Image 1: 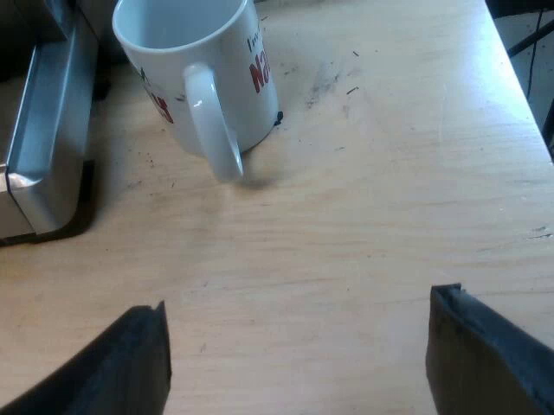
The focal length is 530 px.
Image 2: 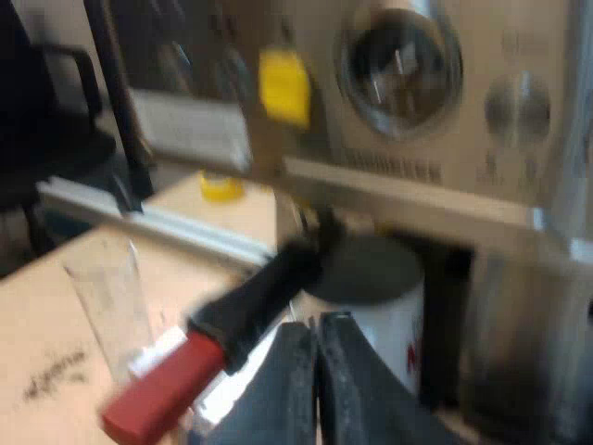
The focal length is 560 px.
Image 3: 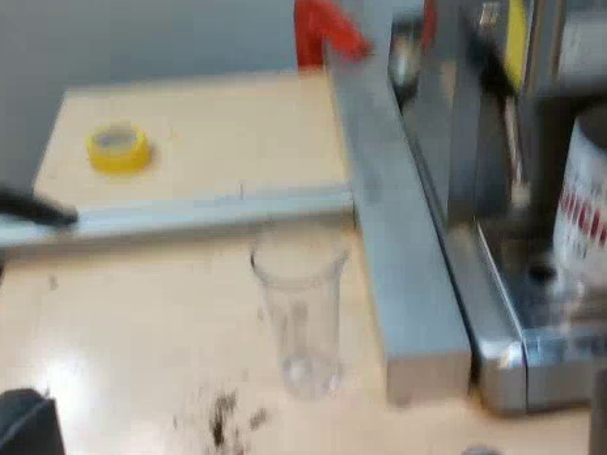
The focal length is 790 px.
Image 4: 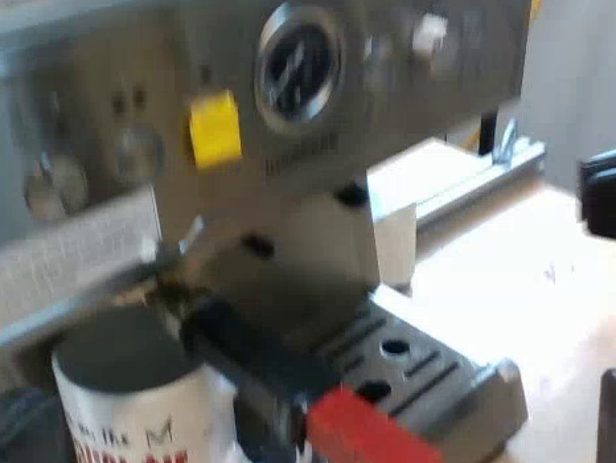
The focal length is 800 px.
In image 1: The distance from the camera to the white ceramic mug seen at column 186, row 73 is 11.6 inches.
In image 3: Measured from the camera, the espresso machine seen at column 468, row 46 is 18.5 inches away.
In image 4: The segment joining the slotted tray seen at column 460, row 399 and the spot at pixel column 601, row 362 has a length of 6.4 inches.
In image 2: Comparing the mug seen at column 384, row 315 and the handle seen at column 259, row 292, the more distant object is the mug.
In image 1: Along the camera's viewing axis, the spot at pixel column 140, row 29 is 12.9 inches out.
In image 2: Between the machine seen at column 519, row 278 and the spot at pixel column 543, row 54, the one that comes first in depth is the spot at pixel column 543, row 54.
